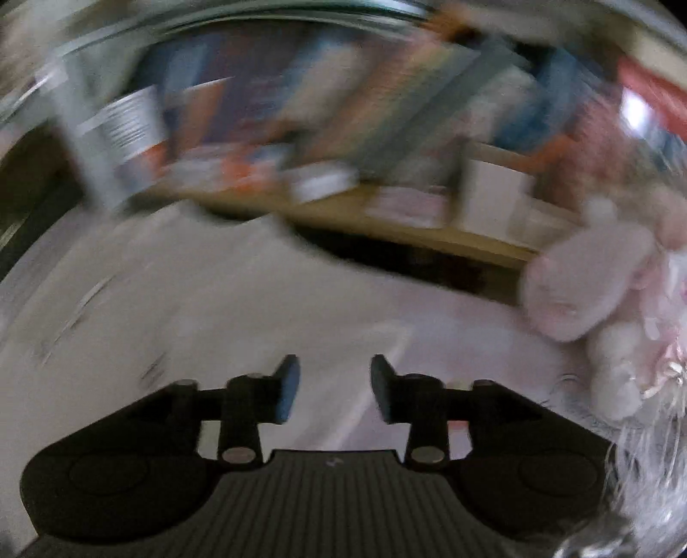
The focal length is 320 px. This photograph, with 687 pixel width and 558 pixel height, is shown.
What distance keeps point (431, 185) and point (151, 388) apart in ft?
1.077

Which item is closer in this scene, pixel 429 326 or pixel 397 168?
pixel 429 326

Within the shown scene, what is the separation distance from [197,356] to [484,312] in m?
0.250

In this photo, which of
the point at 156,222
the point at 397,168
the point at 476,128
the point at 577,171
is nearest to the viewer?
the point at 577,171

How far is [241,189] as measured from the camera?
348 millimetres

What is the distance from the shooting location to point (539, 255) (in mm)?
237

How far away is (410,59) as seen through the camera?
0.763ft

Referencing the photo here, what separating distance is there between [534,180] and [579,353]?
0.512 feet

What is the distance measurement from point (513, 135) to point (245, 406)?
30.2 centimetres

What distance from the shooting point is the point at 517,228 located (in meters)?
0.253

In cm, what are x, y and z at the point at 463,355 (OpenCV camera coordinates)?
(10.4, 5.5, 23.4)

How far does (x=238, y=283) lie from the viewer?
29.9cm

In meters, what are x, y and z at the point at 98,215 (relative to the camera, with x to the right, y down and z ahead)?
(-0.413, -0.124, 0.452)

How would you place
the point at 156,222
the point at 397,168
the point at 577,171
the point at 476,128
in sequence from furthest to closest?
the point at 156,222, the point at 397,168, the point at 476,128, the point at 577,171

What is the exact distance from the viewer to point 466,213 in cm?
27.0

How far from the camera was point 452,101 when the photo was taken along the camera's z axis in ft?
0.802

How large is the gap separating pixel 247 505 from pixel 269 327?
0.226 meters

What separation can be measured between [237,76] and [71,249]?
373mm

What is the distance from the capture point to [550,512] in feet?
0.109

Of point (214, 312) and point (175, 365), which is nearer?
point (175, 365)

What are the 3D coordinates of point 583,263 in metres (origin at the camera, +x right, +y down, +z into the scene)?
(0.194, -0.017, 0.191)

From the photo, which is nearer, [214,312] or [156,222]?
[214,312]

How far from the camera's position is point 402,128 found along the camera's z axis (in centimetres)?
28.5
